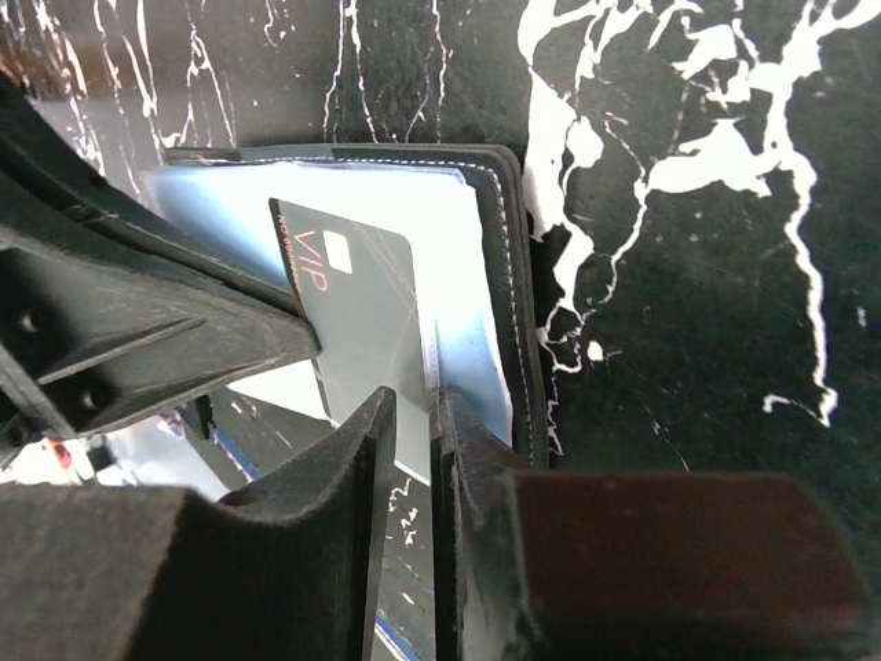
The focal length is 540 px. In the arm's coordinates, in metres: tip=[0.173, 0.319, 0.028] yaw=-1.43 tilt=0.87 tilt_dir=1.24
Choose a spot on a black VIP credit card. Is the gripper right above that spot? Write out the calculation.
Black VIP credit card: at (350, 269)
Spot straight below the gripper: (421, 391)
Gap right in the image ≈ -0.024 m
Gap up in the image ≈ 0.031 m
Image right, in the arm's axes = (cos(yaw), sin(yaw)) = (cos(-1.43), sin(-1.43)) = (0.140, -0.990)
Image up, in the arm's axes = (-sin(yaw), cos(yaw)) = (0.990, 0.140)
Move = gap right * image right + gap up * image up = -0.024 * (0.140, -0.990) + 0.031 * (0.990, 0.140) = (0.027, 0.028) m
New position = tip + move = (0.173, 0.319) + (0.027, 0.028) = (0.200, 0.347) m
Distance to move = sqrt(0.027^2 + 0.028^2) = 0.039 m
Lined up (within 0.02 m)? 0.039 >= 0.02, so no
